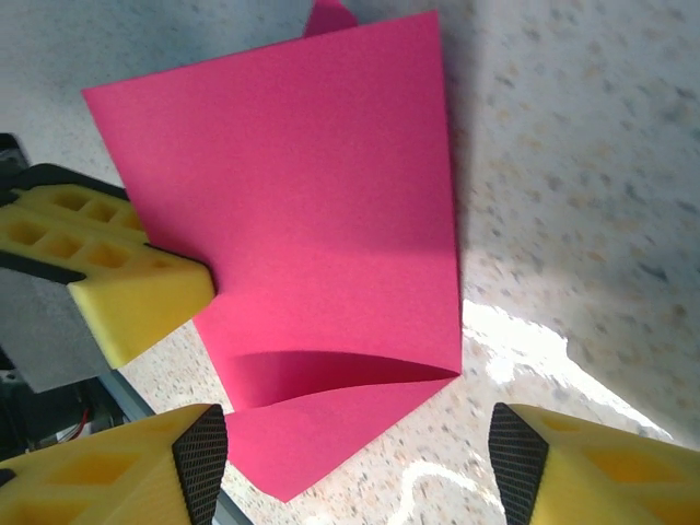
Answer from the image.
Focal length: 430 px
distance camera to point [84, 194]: 14.5 centimeters
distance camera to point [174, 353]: 28.3 centimeters
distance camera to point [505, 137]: 10.1 centimeters
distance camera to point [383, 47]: 9.9 centimeters
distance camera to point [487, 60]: 9.9 centimeters
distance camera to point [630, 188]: 8.6 centimeters
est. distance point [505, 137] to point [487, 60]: 1.8 centimeters
